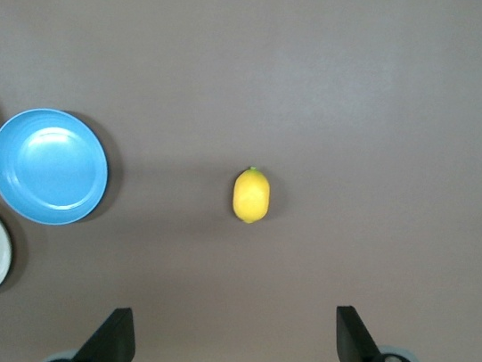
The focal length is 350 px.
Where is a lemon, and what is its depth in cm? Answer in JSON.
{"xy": [251, 193], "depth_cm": 53.7}
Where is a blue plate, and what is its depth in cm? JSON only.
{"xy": [49, 167], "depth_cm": 59.3}
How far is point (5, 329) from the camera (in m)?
0.657
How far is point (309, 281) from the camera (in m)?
0.629
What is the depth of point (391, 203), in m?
0.600
